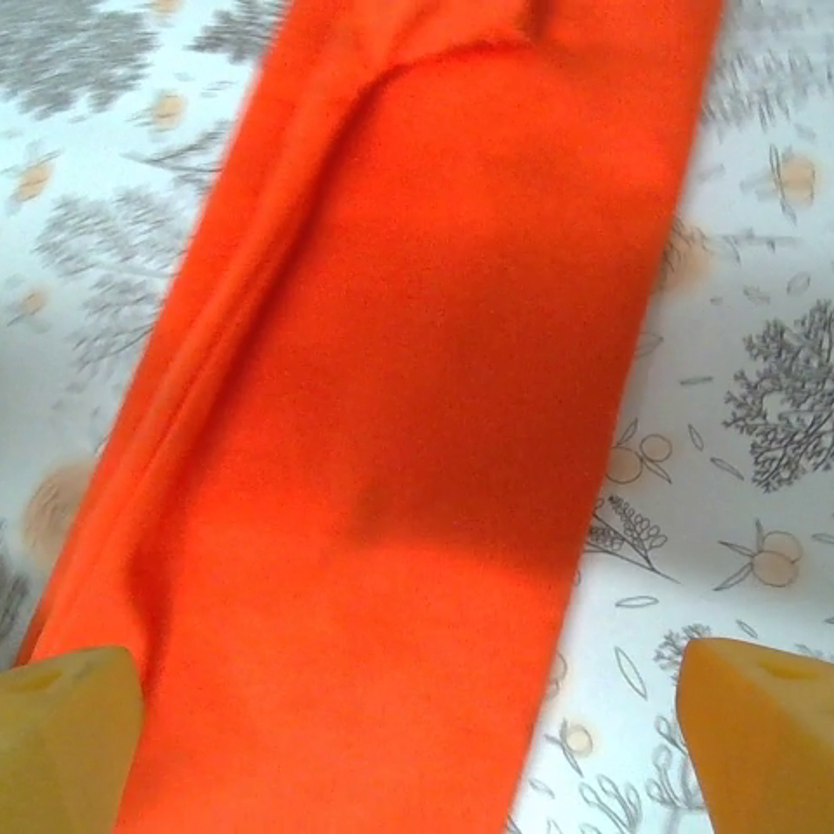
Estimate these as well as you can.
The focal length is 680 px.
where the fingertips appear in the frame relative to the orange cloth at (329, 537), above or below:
below
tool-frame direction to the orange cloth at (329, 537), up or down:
down
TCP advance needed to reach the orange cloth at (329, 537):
9.6 centimeters
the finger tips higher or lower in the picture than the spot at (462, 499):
lower
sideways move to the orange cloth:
2.2 centimeters to the left
